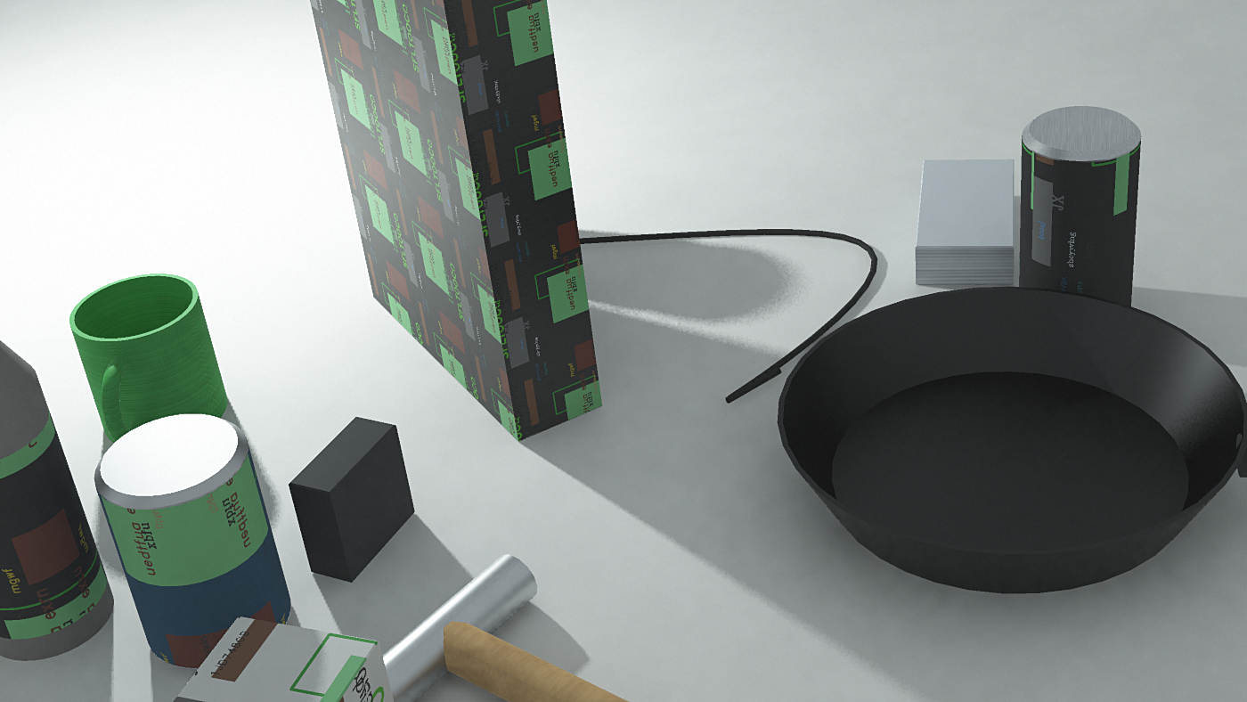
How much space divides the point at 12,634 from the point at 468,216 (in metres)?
0.318

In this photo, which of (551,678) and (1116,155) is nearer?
(551,678)

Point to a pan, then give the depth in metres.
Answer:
(1013, 435), 0.967 metres

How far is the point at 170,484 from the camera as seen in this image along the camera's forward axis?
82.8 centimetres

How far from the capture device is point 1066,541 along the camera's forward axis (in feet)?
2.913

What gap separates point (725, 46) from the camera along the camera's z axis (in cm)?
145.9

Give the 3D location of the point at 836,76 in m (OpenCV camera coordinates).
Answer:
(0.168, -0.216, 1.388)

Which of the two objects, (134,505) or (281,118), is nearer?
(134,505)

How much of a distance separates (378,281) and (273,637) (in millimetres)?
393

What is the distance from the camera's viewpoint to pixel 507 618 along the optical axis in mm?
878

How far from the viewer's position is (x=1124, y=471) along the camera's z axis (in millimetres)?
930

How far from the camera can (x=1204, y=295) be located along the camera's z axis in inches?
42.14

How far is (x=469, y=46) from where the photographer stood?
2.919 ft

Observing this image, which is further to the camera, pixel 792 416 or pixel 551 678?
pixel 792 416

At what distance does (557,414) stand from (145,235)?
423mm

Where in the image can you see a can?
(1079, 202)

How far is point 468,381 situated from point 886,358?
24.8 cm

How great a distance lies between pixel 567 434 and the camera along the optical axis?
1019 mm

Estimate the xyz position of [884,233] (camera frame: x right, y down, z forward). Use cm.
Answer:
(17.4, -7.8, 117.3)
